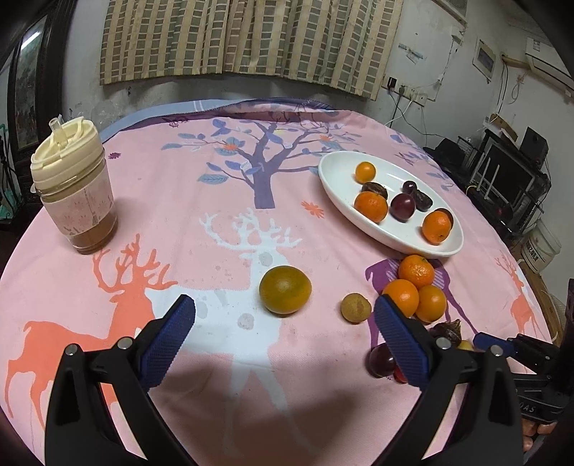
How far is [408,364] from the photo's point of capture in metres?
0.066

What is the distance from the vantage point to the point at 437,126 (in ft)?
3.499

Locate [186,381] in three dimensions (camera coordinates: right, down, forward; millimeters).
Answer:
(-67, 100, 117)

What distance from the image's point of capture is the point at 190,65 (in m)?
0.688

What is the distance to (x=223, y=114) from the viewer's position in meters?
0.458

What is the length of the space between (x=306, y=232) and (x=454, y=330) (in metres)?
0.189

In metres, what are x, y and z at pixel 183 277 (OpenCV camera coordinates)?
(-0.087, 0.036, 0.175)

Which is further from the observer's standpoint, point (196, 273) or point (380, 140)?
point (380, 140)

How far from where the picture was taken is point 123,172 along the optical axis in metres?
0.259

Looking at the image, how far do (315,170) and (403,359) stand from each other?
13.03 inches

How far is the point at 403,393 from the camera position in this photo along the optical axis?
12.8 centimetres

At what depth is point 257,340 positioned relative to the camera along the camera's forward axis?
0.152 metres

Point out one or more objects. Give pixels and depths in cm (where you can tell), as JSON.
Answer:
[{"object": "lidded cup", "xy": [75, 194]}, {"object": "greenish orange", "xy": [285, 289], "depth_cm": 15.5}, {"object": "small tan fruit", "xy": [356, 308], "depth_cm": 16.6}]

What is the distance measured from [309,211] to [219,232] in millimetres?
112

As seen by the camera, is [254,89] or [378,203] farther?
[254,89]

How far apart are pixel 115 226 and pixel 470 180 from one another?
1440 mm

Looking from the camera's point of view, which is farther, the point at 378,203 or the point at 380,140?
the point at 380,140

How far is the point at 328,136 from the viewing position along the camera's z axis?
486mm
